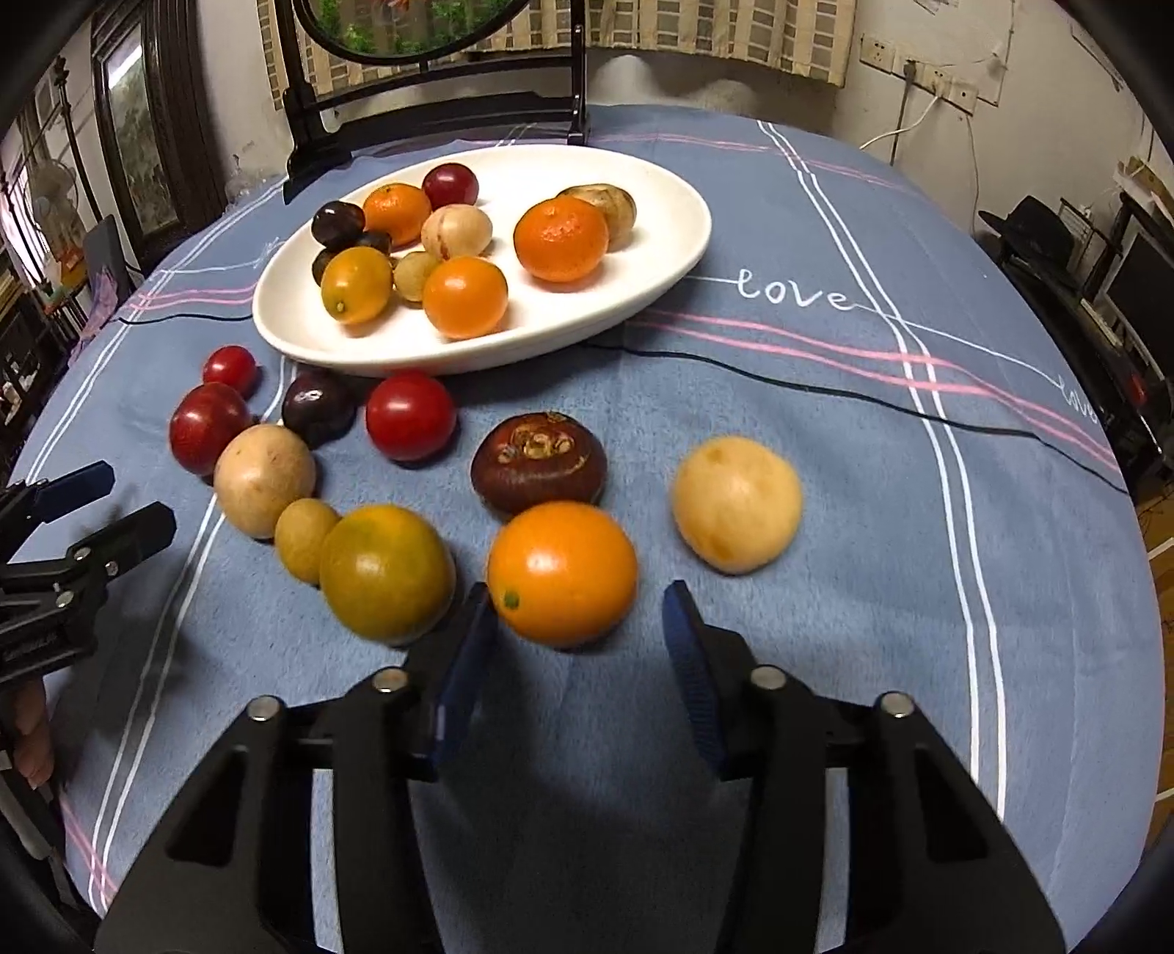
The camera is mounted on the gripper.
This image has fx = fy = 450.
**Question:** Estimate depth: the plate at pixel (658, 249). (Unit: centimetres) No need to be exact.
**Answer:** Around 22cm.

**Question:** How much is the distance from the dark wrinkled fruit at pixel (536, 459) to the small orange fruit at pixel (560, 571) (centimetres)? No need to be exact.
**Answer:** That's roughly 4cm.

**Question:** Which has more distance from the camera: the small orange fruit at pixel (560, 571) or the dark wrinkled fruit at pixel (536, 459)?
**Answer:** The dark wrinkled fruit is further away.

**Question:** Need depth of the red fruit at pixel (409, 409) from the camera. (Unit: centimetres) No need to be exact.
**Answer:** 14cm.

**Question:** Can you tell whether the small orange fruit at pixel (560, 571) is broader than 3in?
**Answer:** No

